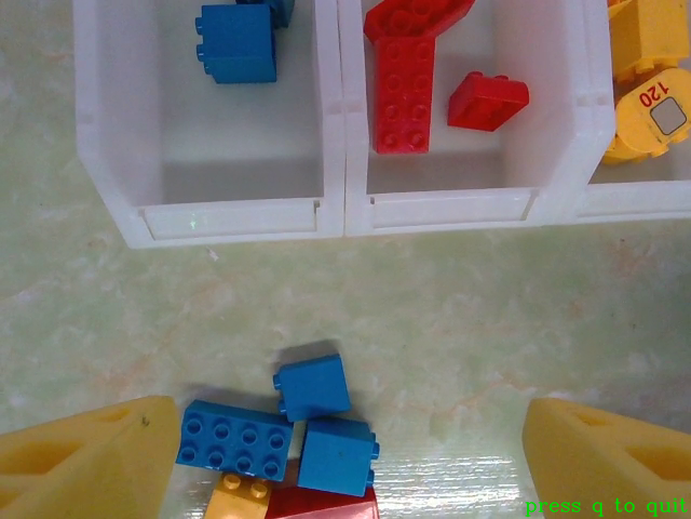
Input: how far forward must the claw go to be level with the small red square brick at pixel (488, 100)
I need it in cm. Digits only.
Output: 18.3
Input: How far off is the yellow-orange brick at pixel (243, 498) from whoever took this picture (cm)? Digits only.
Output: 23.4
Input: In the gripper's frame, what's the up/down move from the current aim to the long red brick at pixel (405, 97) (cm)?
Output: 3.3 up
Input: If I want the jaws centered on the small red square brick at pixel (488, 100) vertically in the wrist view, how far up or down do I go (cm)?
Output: 3.5 up
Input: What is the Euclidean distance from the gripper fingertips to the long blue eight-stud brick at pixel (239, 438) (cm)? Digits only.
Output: 17.9
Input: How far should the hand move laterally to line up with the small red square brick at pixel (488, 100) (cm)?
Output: 7.6 to the right
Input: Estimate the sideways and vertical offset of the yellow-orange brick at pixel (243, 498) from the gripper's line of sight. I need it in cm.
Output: 5.9 to the left and 15.8 down
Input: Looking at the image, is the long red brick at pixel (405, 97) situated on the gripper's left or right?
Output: right
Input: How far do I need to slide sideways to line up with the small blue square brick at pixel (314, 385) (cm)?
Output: 2.2 to the left
